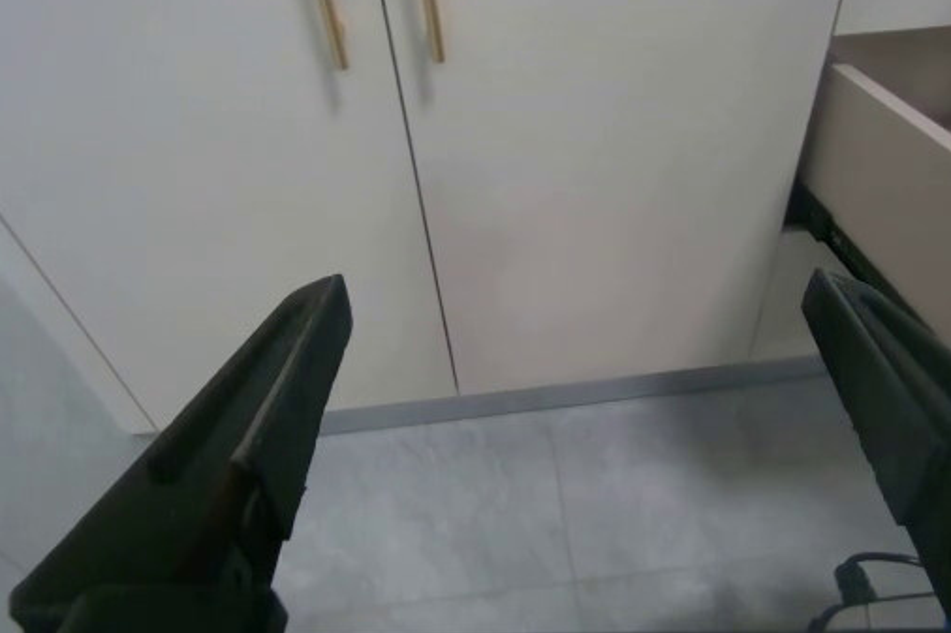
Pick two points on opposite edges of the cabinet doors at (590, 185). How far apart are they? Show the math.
Actual size ≈ 40.4 cm
Opposite edges: (420, 185), (788, 185)
Size in the image = 788 − 420 = 368 px
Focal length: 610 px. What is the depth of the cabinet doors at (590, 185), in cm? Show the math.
Depth = focal length × actual size ÷ size in the image = 610 × 40.4 ÷ 368 = 67.0 cm
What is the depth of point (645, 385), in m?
0.986
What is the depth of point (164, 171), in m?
0.573
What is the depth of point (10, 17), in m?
0.471
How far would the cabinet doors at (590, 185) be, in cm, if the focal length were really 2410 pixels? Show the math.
Depth = focal length × actual size ÷ size in the image = 2410 × 40.4 ÷ 368 = 264.6 cm
